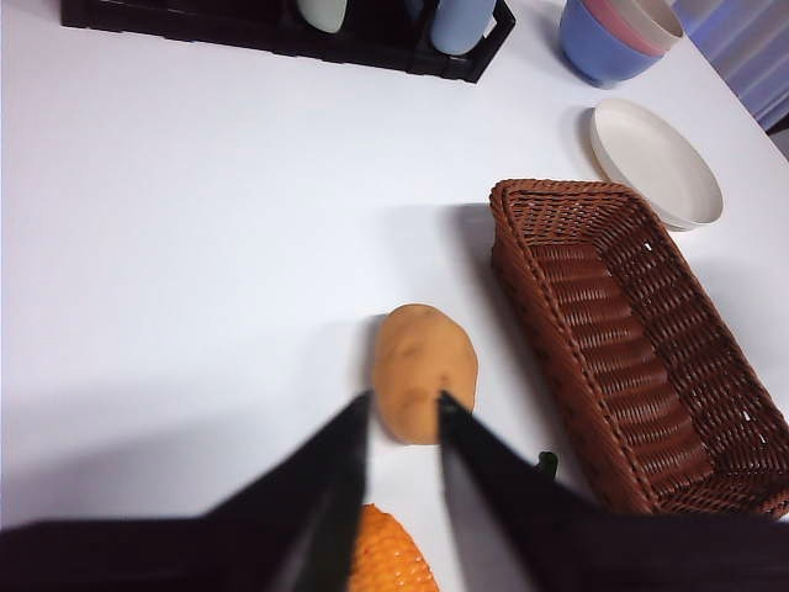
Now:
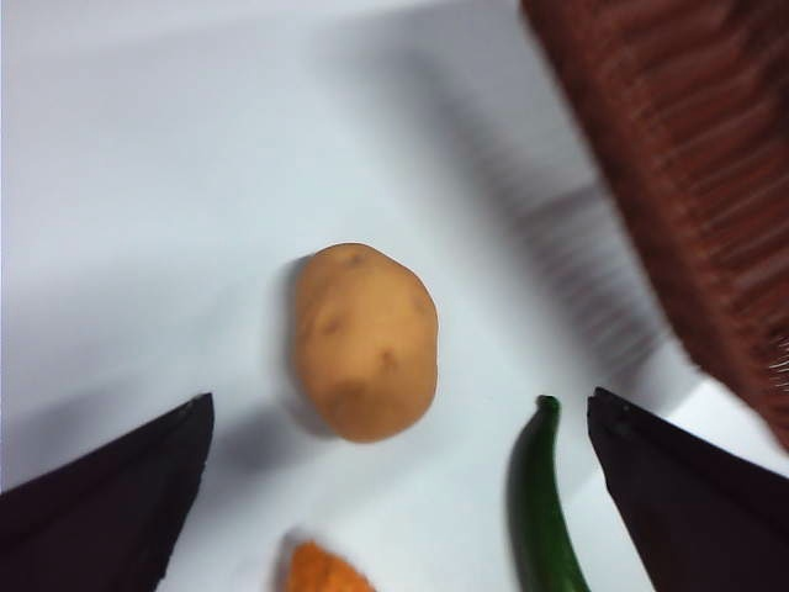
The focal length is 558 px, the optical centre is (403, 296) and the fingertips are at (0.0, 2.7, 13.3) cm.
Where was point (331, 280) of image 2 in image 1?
[410, 322]
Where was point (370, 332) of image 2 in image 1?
[435, 360]
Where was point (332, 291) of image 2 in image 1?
[411, 329]
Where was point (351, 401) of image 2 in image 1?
[417, 406]
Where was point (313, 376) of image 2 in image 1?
[392, 384]
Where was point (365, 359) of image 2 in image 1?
[430, 377]
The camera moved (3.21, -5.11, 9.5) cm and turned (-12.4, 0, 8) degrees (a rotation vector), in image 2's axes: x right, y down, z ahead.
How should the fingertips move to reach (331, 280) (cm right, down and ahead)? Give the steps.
In image 1: (410, 322)
Lens distortion: small
Corrected for the turn = (410, 322) rotated by (12.4, 0, -8) degrees = (405, 199)
Disparity in y = 199 − 280 = -81 px
Pixels from centre = 199 − 296 = -97 px
Depth = (focal length × move down − pixels from centre × move ahead) ÷ disparity = (558 × (-5.11) − (-97) × 9.5) ÷ (-81) = (-2851.38 − (-921.5)) ÷ (-81) = -1929.88 ÷ (-81) = 23.8 cm
Right of the camera = (x − centre x) × depth ÷ focal length = (331 − 403) × 23.8 ÷ 558 = -3.1 cm
Down from the camera = (y − centre y) × depth ÷ focal length = (280 − 296) × 23.8 ÷ 558 = -0.7 cm
Offset = (right, down, depth) − fingertips = (-3.1, -0.7, 23.8) − (0.0, 2.7, 13.3) = (-3.1, -3.4, 10.5) cm
Between the fingers? no
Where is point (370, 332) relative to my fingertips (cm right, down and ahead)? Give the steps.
In image 1: (435, 360)
Lens distortion: small
Corrected for the turn = (435, 360) rotated by (12.4, 0, -8) degrees = (435, 234)
Disparity in y = 234 − 332 = -98 px
Pixels from centre = 234 − 296 = -62 px
Depth = (focal length × move down − pixels from centre × move ahead) ÷ disparity = (558 × (-5.11) − (-62) × 9.5) ÷ (-98) = (-2851.38 − (-589)) ÷ (-98) = -2262.38 ÷ (-98) = 23.1 cm
Right of the camera = (x − centre x) × depth ÷ focal length = (370 − 403) × 23.1 ÷ 558 = -1.4 cm
Down from the camera = (y − centre y) × depth ÷ focal length = (332 − 296) × 23.1 ÷ 558 = 1.5 cm
Offset = (right, down, depth) − fingertips = (-1.4, 1.5, 23.1) − (0.0, 2.7, 13.3) = (-1.4, -1.2, 9.8) cm
Between the fingers? no
